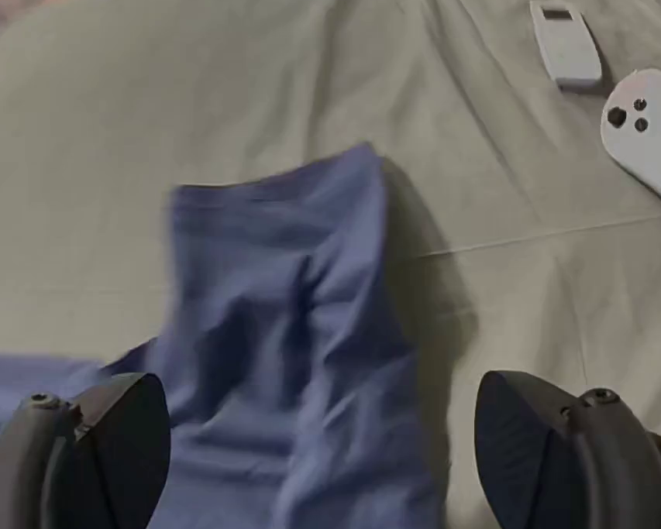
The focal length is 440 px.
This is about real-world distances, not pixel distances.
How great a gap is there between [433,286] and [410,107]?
15.5 cm

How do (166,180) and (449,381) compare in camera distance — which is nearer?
(449,381)

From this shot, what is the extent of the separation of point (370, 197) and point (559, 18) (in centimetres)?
29.5

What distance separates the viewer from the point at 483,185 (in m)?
0.263

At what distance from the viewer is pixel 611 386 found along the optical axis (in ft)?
0.599

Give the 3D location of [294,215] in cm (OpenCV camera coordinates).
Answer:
(-2.1, -2.9, 25.9)

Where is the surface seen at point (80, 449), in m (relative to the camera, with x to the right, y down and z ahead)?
(-0.047, 0.037, 0.072)

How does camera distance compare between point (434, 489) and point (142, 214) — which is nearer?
point (434, 489)

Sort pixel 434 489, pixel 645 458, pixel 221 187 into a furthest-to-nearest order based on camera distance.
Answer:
pixel 221 187
pixel 434 489
pixel 645 458

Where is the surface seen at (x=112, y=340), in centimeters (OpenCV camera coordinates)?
(-13.1, 5.0, 24.6)

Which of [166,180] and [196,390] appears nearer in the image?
[196,390]

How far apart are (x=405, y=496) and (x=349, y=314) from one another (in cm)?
8.6

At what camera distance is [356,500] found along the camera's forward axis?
16.3 cm

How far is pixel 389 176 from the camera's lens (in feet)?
0.918

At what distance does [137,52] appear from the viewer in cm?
46.3

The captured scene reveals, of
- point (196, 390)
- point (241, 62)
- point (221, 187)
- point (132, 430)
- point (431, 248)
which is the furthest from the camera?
point (241, 62)

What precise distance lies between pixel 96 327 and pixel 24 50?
65.5 cm

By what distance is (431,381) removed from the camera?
0.205 m

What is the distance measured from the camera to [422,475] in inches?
6.88

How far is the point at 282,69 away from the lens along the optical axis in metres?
0.377

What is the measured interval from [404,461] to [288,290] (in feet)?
0.340

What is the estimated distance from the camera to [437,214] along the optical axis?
10.14 inches

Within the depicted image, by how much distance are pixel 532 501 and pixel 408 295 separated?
155 millimetres
